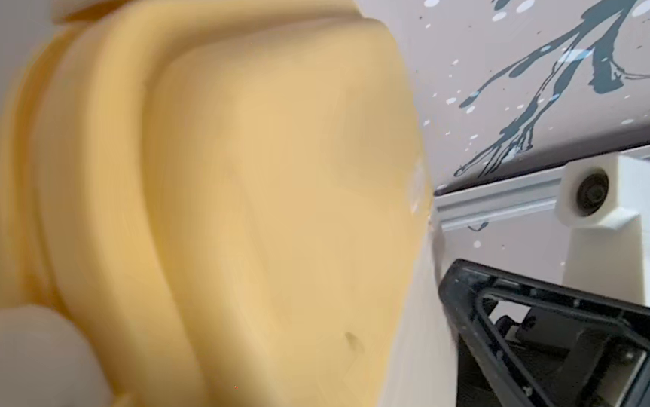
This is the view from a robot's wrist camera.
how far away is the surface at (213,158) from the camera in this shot 6 cm
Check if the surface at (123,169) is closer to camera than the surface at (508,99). yes
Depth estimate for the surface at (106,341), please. 6 cm
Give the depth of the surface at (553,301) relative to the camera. 20 cm
